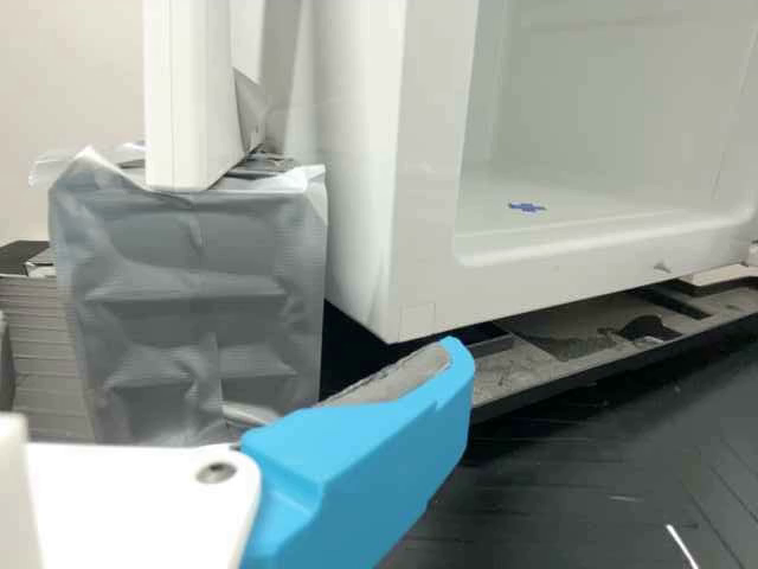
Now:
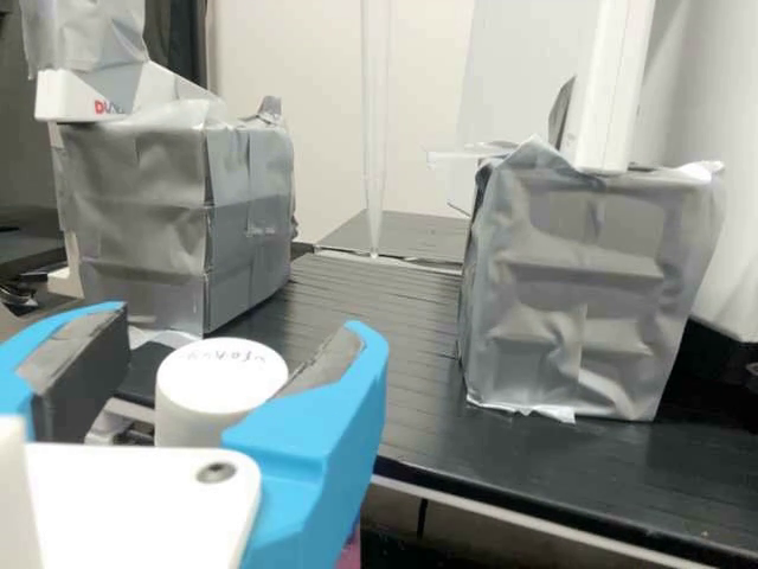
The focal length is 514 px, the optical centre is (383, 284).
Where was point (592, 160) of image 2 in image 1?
[163, 177]
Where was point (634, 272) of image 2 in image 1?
[253, 292]
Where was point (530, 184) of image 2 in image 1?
[99, 208]
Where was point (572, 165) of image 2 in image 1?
[141, 184]
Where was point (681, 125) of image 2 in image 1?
[321, 117]
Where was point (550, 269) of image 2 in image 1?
[158, 302]
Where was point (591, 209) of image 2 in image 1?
[185, 230]
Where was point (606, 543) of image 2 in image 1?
out of view
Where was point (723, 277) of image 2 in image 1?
[366, 279]
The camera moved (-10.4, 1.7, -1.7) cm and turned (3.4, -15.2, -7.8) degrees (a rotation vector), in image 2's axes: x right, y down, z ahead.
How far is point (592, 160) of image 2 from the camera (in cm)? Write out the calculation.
Same point in image 1: (163, 177)
Lens distortion: small
Without the rotation = (163, 177) rotated by (-3.4, 15.2, 7.8) degrees = (325, 197)
Shift in x = 325 - 592 = -267 px
Pixels from centre = 325 - 383 = -58 px
Depth = (focal length × move right - pixels from centre × move ahead) / shift = (514 × (-10.4) - (-58) × (-1.7)) / (-267) = (-5345.6 - 98.6) / (-267) = -5444.2 / (-267) = 20.4 cm
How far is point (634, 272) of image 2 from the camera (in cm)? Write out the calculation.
Same point in image 1: (253, 292)
Lens distortion: small
Without the rotation = (253, 292) rotated by (-3.4, 15.2, 7.8) degrees = (390, 314)
Shift in x = 390 - 634 = -244 px
Pixels from centre = 390 - 383 = 7 px
Depth = (focal length × move right - pixels from centre × move ahead) / shift = (514 × (-10.4) - 7 × (-1.7)) / (-244) = (-5345.6 - (-11.9)) / (-244) = -5333.7 / (-244) = 21.9 cm
